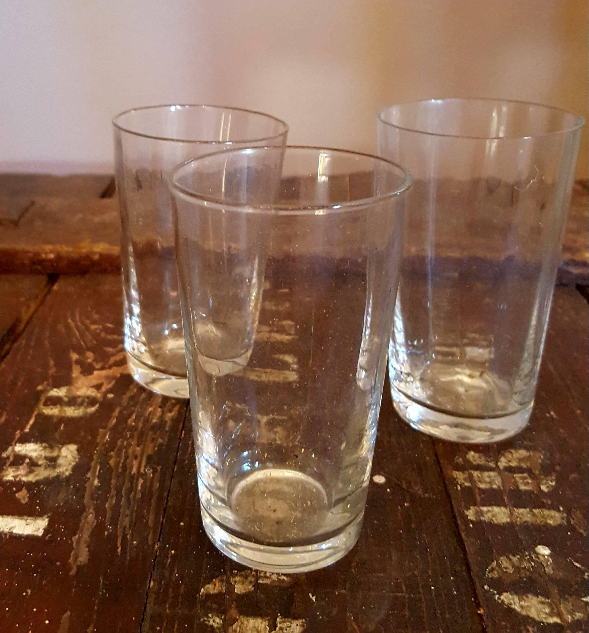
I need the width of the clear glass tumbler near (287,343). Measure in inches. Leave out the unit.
2.5

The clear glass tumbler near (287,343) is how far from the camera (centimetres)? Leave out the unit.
31.0

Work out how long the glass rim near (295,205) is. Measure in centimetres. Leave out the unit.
6.8

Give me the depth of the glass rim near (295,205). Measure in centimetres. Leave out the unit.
27.6

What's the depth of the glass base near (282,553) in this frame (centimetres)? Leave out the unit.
30.4

